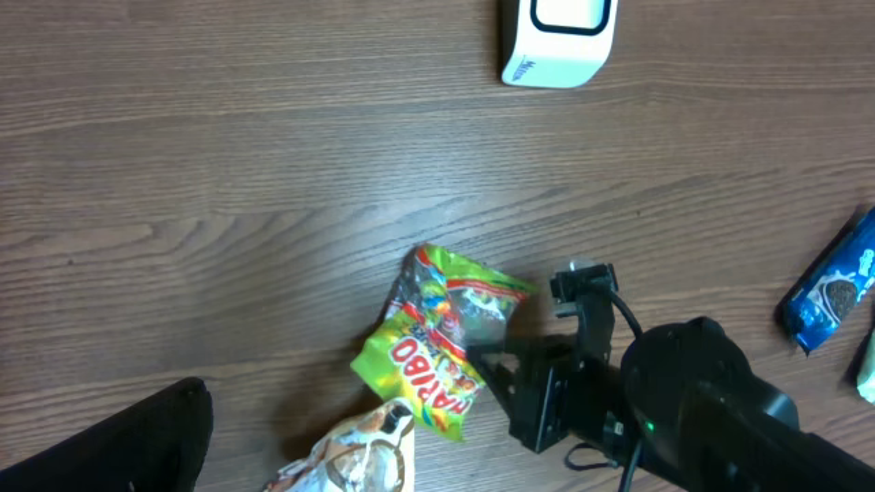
Q: Give the horizontal offset in the image from the fingertips to the colorful candy bag at (x=457, y=299).
A: 1.5 centimetres to the right.
Q: How far ahead along the tool axis is the colorful candy bag at (x=457, y=299) from the TCP?
1: 25.1 centimetres 2: 41.2 centimetres
A: 1
